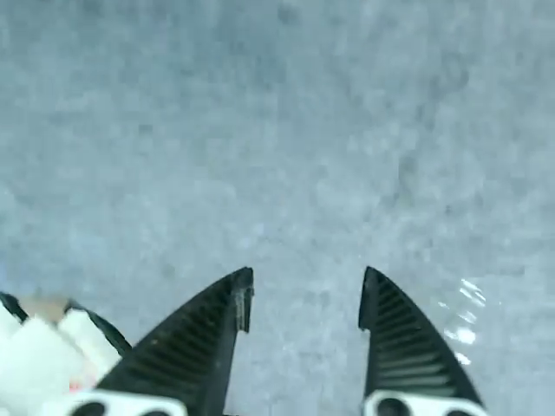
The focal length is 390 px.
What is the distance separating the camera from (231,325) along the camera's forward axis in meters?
0.11

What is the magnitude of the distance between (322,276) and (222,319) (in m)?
0.12

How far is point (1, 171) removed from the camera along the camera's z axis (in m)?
0.20

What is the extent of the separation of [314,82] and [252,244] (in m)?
0.09

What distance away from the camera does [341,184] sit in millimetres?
190

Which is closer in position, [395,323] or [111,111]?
[395,323]

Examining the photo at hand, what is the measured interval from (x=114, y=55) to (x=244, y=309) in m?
0.13

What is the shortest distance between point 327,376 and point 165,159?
16.3cm

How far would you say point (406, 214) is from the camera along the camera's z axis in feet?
0.64

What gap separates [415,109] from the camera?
0.17 m

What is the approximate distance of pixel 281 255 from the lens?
210 mm

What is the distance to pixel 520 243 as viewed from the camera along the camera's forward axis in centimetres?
19.5

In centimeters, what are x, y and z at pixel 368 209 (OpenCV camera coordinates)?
(4.1, 0.1, 19.4)

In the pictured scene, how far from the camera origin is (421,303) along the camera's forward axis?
8.51 inches

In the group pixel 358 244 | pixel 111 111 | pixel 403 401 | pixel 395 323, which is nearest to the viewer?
pixel 403 401

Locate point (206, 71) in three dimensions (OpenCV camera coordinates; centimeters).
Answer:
(-3.5, -6.0, 17.1)

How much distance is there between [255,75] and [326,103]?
0.03m

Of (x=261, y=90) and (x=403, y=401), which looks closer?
(x=403, y=401)

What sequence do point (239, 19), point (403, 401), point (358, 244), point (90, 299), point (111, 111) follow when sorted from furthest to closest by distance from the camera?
point (90, 299)
point (358, 244)
point (111, 111)
point (239, 19)
point (403, 401)

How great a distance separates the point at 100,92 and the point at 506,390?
0.28 metres

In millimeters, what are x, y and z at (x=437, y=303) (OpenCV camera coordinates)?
(82, 52, 215)

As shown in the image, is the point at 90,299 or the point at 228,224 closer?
the point at 228,224

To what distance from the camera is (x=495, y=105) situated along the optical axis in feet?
0.55
